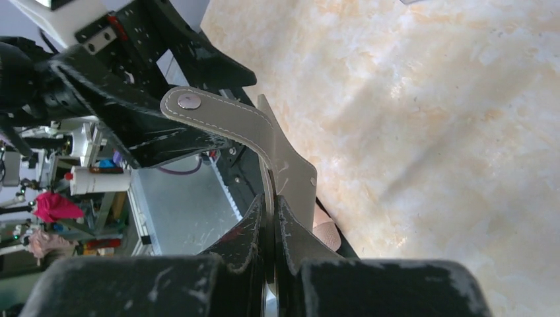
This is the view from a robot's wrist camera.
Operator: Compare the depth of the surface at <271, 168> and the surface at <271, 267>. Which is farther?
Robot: the surface at <271, 168>
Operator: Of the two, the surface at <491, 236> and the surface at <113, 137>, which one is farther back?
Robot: the surface at <491, 236>
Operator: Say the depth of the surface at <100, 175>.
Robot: 89.7cm
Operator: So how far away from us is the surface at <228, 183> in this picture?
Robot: 54.5cm
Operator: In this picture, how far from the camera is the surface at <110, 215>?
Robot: 335.3cm
